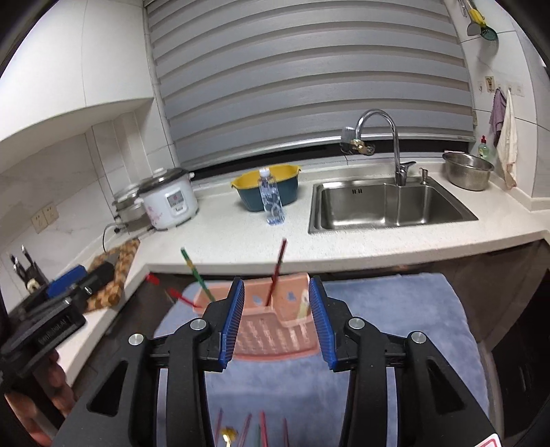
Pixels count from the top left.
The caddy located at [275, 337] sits 31.1 cm from the camera.
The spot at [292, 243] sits 58.0 cm from the camera.
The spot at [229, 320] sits 8.6 cm from the camera.
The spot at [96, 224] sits 90.0 cm from the camera.
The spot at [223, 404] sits 27.0 cm from the camera.
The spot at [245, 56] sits 75.2 cm from the camera.
